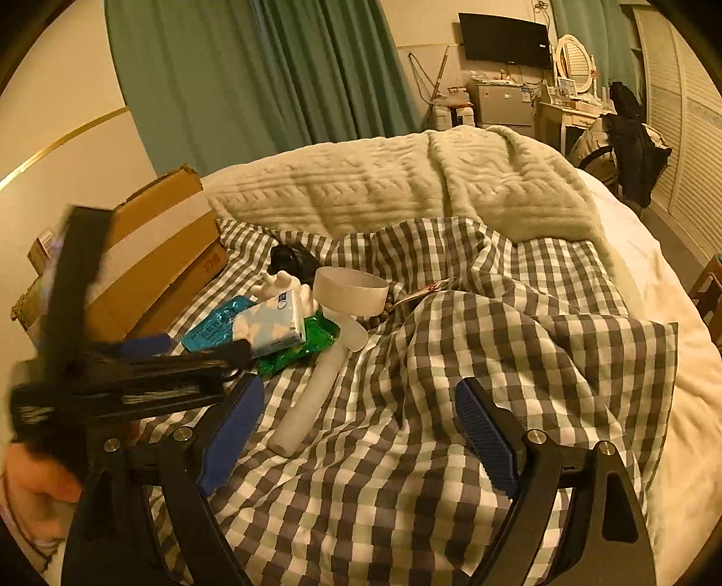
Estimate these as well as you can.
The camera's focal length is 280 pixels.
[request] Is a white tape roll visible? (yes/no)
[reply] Yes.
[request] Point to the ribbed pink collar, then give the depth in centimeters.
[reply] I can't answer that: there isn't a ribbed pink collar in the photo.
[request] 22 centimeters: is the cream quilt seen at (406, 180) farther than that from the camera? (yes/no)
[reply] Yes.
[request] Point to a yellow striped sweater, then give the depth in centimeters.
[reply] This photo doesn't show any yellow striped sweater.
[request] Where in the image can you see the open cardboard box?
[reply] (158, 253)
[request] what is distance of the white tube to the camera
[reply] I'd say 21.4 centimeters.
